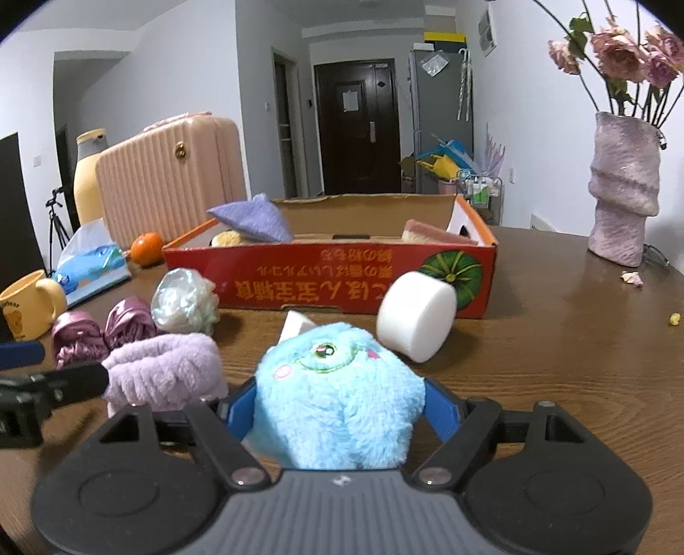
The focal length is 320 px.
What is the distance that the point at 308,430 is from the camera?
0.365ft

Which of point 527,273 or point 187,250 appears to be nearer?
point 187,250

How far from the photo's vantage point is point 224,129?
0.482 metres

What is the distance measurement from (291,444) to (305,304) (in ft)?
0.653

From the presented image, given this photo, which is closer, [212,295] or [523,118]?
[212,295]

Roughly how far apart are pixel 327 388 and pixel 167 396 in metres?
0.100

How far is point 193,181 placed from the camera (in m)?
0.460

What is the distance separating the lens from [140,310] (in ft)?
0.803

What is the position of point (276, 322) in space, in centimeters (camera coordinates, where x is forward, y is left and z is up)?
(29.2, 6.2, -1.3)

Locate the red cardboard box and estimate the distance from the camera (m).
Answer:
(334,278), 0.276 m

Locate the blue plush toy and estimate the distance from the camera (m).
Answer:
(337, 397), 0.123 m

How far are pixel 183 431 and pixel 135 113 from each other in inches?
146.58

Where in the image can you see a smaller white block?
(295, 326)

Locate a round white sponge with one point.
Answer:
(417,316)

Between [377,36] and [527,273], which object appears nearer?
[527,273]

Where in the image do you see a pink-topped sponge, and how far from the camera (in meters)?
[427, 232], 0.289 meters

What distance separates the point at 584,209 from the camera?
2.570 feet

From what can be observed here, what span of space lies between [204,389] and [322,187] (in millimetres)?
4968

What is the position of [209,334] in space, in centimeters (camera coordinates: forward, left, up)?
(27.3, 12.2, -2.3)

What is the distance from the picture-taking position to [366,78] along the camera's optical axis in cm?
370.3

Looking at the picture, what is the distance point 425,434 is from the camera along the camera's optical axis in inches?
6.82

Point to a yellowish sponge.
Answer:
[226, 238]

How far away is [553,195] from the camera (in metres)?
1.020
